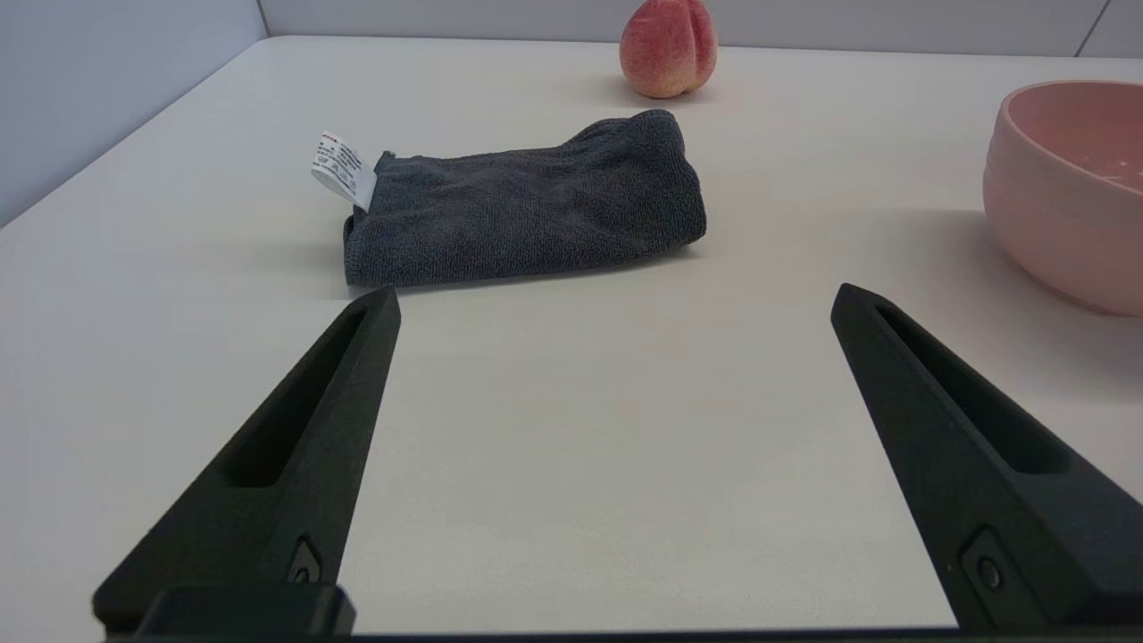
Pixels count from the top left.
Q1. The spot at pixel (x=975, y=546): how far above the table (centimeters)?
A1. 10.4 centimetres.

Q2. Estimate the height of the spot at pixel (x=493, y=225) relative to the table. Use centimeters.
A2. 2.3 centimetres.

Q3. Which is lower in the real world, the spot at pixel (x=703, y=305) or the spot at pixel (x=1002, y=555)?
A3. The spot at pixel (x=703, y=305).

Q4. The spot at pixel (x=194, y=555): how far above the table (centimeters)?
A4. 11.6 centimetres.

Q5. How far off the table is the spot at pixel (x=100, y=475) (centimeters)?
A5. 0.0 centimetres.

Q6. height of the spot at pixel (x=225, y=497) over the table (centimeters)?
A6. 11.5 centimetres.

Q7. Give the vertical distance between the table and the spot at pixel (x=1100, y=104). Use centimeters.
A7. 6.6 centimetres.

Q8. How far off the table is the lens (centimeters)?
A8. 17.8 centimetres.

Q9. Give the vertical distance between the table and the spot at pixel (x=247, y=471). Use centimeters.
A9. 11.2 centimetres.

